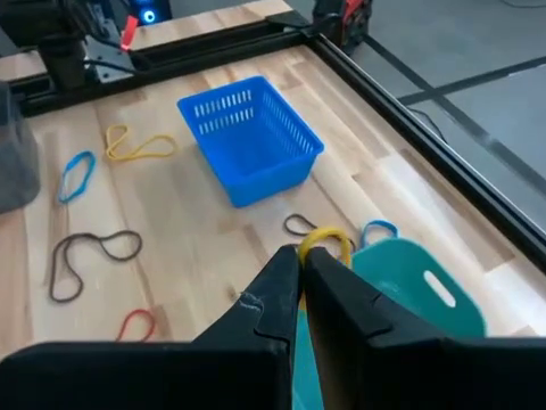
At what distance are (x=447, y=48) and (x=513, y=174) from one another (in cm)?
102.4

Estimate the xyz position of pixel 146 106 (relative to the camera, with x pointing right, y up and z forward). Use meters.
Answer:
(-0.178, 0.138, 0.516)

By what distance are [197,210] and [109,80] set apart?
0.27 m

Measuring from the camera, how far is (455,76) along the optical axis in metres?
1.99

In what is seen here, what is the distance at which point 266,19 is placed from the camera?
626mm

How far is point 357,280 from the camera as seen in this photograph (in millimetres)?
82

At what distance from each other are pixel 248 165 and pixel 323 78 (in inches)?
8.37

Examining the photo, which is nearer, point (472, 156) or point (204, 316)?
point (204, 316)

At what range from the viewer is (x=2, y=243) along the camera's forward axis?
37.7 centimetres

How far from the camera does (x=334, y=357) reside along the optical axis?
0.248ft

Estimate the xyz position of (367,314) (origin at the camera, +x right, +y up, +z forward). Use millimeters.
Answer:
(17, -20, 67)

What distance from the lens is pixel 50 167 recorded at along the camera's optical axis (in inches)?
17.44

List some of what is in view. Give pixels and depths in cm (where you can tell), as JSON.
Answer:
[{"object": "yellow rubber band", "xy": [324, 240]}, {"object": "blue basket", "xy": [256, 148], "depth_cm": 45.8}]

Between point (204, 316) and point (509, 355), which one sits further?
point (204, 316)

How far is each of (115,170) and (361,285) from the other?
0.42 metres

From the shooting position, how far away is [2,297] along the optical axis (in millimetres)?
340

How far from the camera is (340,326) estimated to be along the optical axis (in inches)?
2.82

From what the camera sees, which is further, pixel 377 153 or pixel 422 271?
pixel 377 153
